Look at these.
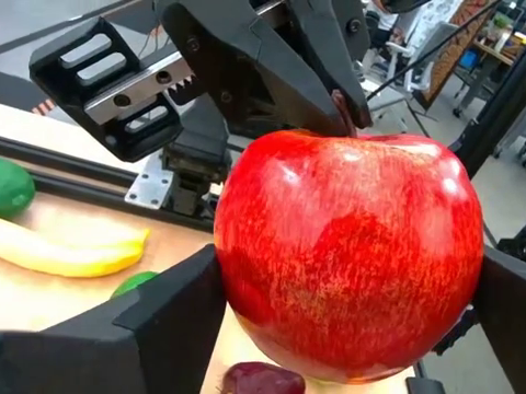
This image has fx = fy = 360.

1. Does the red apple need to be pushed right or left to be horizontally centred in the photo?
left
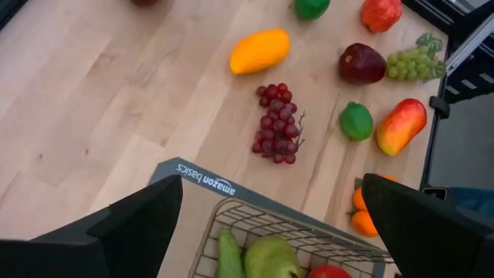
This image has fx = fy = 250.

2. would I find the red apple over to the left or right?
right
